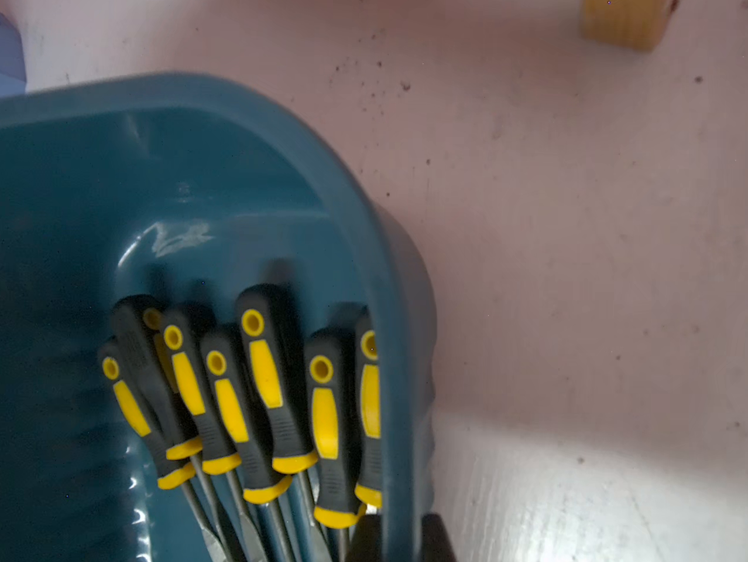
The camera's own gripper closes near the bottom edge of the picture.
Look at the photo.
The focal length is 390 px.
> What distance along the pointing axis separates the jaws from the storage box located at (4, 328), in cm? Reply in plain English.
Projected onto the approach axis, the distance from the fingertips to the storage box located at (4, 328) comes to 6.7 centimetres.
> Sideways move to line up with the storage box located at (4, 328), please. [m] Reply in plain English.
Taken left-right from the claw, the storage box located at (4, 328) is located 0.157 metres left.
